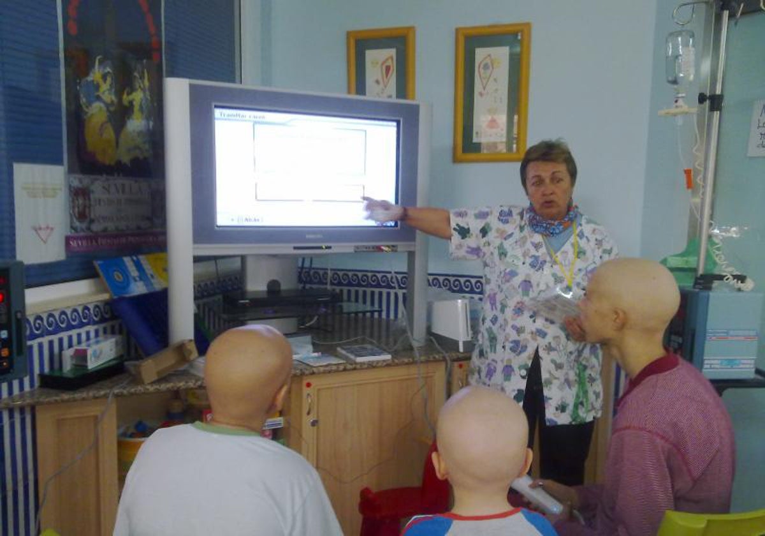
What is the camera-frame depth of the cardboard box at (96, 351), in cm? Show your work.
Edges: (61, 364), (124, 343)
Physical size across the view ~ 19.0 cm
Size in pixels = sqrt((124 - 61)**2 + (364 - 343)**2) = 66 px
Focal length ~ 640 px
Depth = focal length * physical size / size in pixels = 640 * 19.0 / 66 = 184.2 cm
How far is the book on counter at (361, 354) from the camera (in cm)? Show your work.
Edges: (339, 354), (387, 352)
Physical size across the view ~ 16.2 cm
Size in pixels = sqrt((387 - 339)**2 + (354 - 352)**2) = 48 px
Depth = focal length * physical size / size in pixels = 640 * 16.2 / 48 = 216.0 cm
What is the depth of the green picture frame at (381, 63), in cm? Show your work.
Edges: (381, 28), (381, 97)
Physical size across the view ~ 30.5 cm
Size in pixels = 97 - 28 = 69 px
Depth = focal length * physical size / size in pixels = 640 * 30.5 / 69 = 282.9 cm
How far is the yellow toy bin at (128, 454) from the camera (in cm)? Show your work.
Edges: (152, 426), (120, 481)
Physical size across the view ~ 19.6 cm
Size in pixels = sqrt((152 - 120)**2 + (481 - 426)**2) = 64 px
Depth = focal length * physical size / size in pixels = 640 * 19.6 / 64 = 196.0 cm
